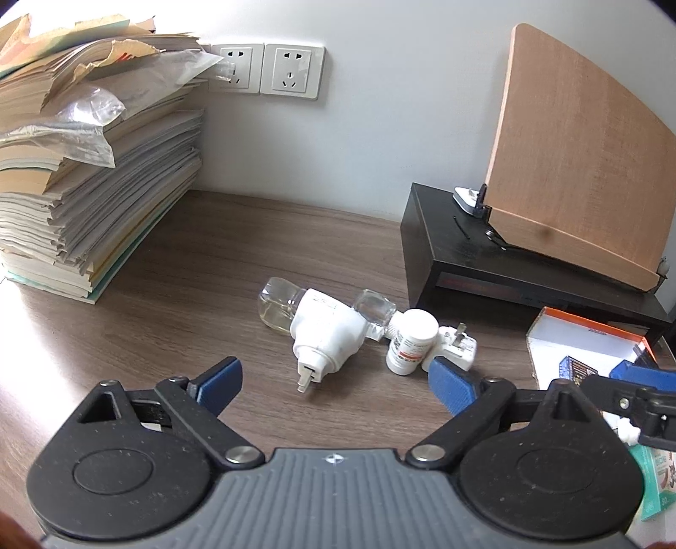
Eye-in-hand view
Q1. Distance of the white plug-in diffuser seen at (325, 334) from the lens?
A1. Looking through the camera, the white plug-in diffuser seen at (325, 334) is about 9.4 in away.

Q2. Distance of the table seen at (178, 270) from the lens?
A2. Looking through the camera, the table seen at (178, 270) is about 12.8 in away.

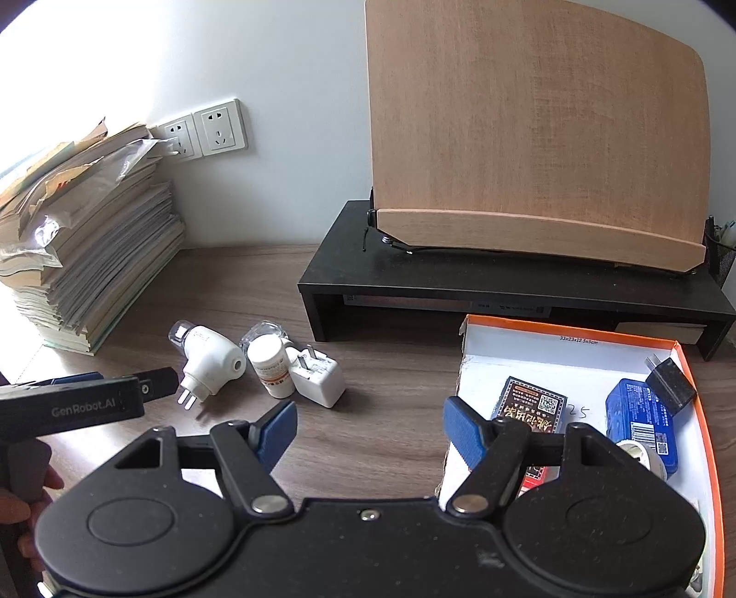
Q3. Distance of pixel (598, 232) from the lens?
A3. Looking through the camera, pixel (598, 232) is about 10.6 in away.

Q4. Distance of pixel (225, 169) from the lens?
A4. Looking through the camera, pixel (225, 169) is about 18.6 in away.

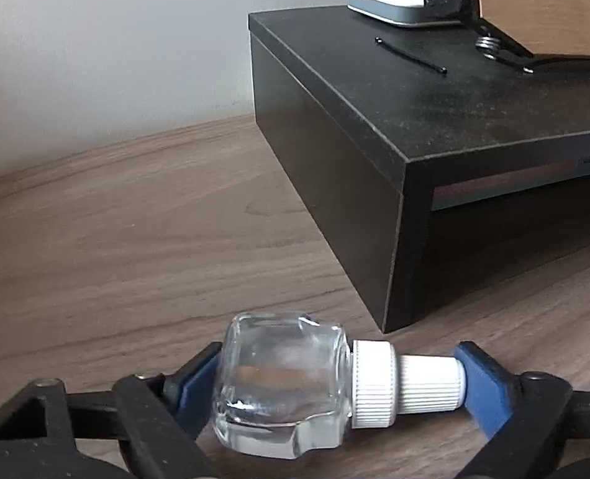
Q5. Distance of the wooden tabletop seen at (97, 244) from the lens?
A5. Looking through the camera, the wooden tabletop seen at (97, 244) is about 8.6 in away.

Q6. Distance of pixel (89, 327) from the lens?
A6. Looking through the camera, pixel (89, 327) is about 7.0 in away.

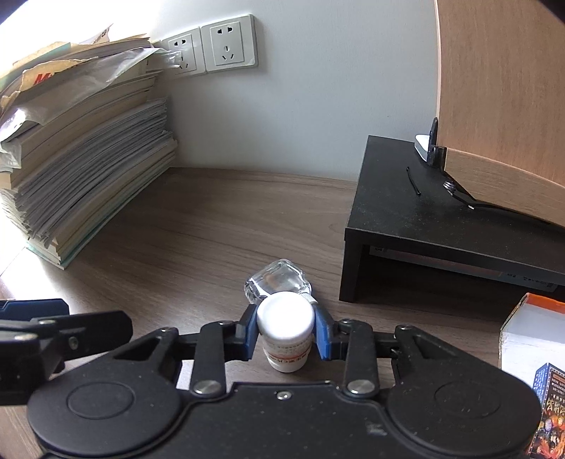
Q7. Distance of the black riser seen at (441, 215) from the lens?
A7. Looking through the camera, the black riser seen at (441, 215) is about 6.5 in away.

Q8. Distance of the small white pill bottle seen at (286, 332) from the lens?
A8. Looking through the camera, the small white pill bottle seen at (286, 332) is about 4.4 in away.

